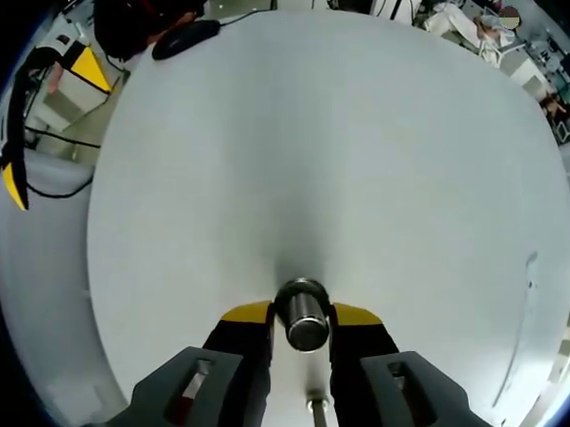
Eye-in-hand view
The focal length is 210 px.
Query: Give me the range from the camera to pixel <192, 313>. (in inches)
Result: around 5.5 in
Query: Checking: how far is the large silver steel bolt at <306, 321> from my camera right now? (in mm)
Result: around 76 mm
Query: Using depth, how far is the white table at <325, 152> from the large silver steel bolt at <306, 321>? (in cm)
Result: around 12.8 cm
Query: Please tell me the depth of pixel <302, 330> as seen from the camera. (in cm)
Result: around 7.5 cm
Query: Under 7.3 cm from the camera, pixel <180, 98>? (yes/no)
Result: no
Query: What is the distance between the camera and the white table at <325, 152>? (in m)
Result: around 0.160 m
